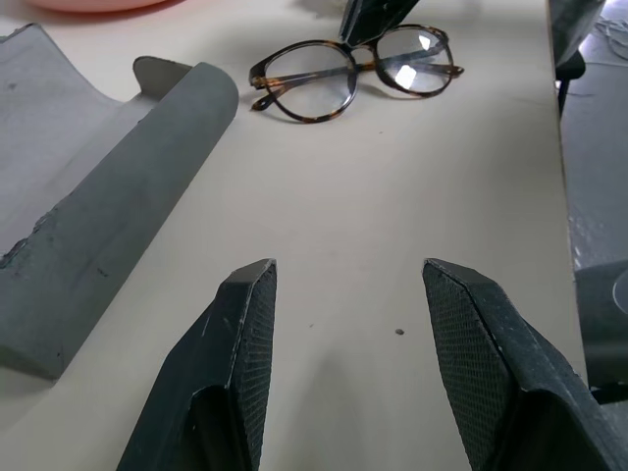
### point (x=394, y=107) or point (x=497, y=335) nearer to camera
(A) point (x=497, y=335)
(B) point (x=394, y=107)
A

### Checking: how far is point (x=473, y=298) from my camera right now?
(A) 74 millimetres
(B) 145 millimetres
A

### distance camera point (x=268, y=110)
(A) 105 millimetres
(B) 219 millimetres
B

